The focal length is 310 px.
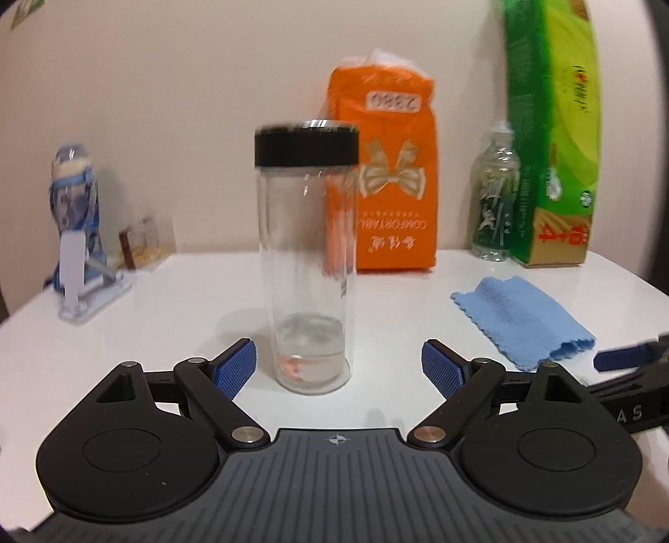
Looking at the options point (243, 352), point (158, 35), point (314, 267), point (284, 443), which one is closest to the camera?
point (284, 443)

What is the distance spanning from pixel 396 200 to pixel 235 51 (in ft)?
1.148

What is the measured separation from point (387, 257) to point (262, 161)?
271 mm

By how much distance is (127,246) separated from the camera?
0.398 m

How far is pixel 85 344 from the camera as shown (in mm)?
236

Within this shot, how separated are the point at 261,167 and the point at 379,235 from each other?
25.5 cm

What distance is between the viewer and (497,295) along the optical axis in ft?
1.026

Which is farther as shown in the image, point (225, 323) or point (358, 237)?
point (358, 237)

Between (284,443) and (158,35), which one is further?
(158,35)

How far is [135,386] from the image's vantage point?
71 mm

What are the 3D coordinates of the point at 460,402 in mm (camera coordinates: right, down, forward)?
(32, 35, 73)

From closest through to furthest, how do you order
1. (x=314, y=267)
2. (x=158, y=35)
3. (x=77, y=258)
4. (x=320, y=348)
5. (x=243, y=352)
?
(x=243, y=352) → (x=314, y=267) → (x=320, y=348) → (x=77, y=258) → (x=158, y=35)

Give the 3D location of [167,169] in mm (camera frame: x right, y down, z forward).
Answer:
(-291, -168, 448)

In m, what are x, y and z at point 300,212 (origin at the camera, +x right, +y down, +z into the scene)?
(-0.021, -0.030, 0.163)

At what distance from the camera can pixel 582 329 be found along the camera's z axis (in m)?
0.233

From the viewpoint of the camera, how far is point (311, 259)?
17.5 centimetres

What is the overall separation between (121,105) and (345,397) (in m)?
0.576

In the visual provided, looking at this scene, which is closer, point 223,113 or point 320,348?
point 320,348

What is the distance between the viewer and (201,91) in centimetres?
40.5

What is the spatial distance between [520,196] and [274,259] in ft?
1.412

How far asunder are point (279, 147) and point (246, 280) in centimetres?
27.1

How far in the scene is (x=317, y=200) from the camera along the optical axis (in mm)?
163

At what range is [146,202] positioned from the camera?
0.465 meters
